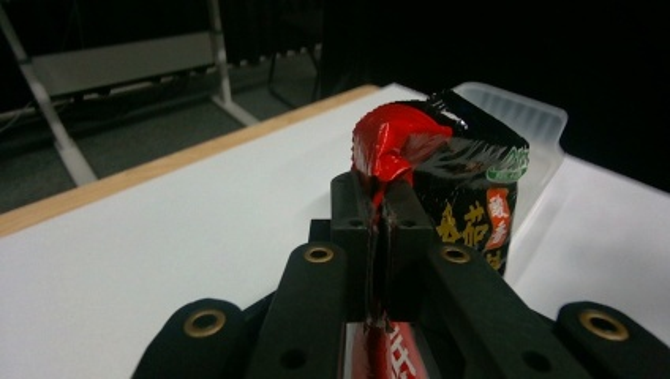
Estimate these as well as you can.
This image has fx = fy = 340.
Does the gap between the lens and the spot at 389,228 exceed 40 mm?
Yes.

Calculate the distance from the spot at 451,179 to the spot at 45,247. [mm]
359

What is the depth value of the spot at 106,139? [mm]
1605

What distance separates the spot at 334,62 from the camera? [mm]
1607

What's the camera depth reading for the spot at 451,179? [mm]
138

